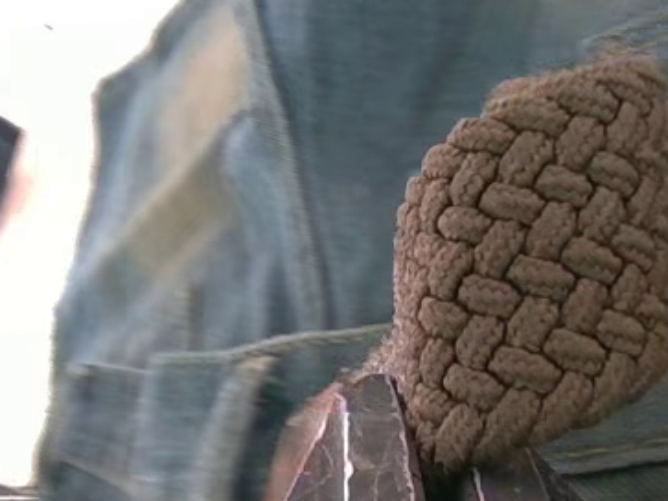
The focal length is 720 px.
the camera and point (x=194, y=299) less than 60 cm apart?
Yes.
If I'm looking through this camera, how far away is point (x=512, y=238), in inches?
3.0 in.
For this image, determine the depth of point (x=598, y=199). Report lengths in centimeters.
7.5 cm.
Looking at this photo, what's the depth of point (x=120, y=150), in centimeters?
41.8 cm.
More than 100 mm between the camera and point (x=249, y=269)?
Yes.
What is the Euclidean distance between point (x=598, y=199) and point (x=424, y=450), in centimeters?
3.2 cm.
